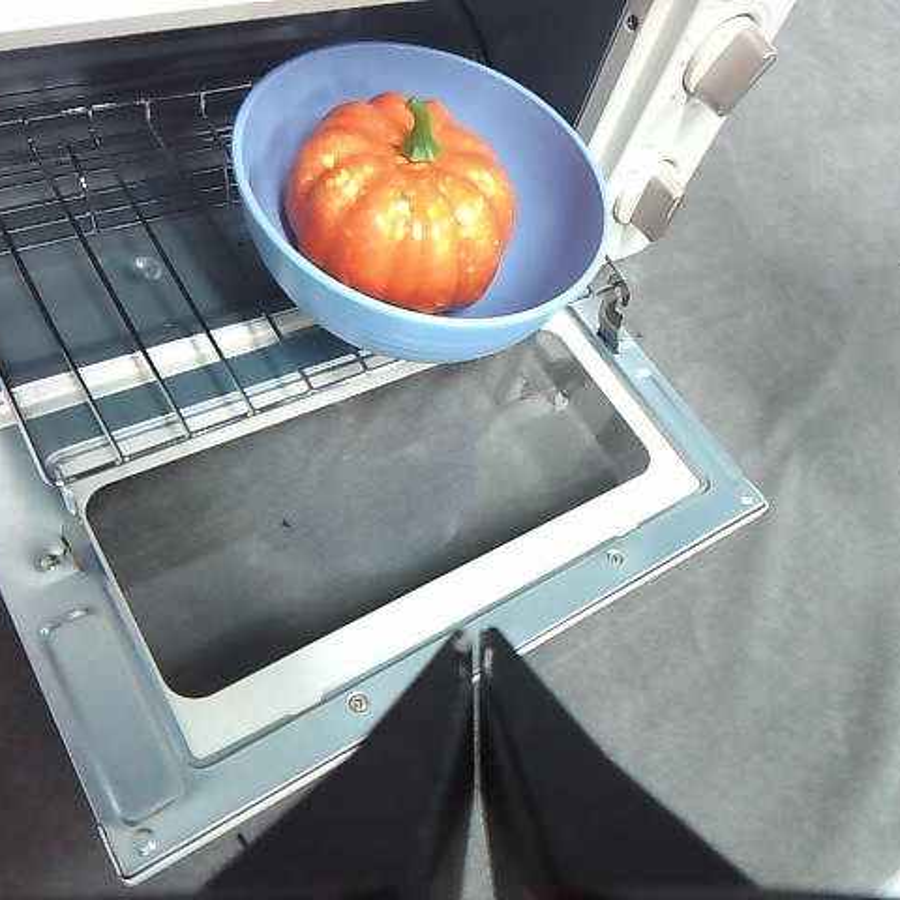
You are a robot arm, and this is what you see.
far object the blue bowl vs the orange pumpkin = blue bowl
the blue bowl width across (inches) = 5.5
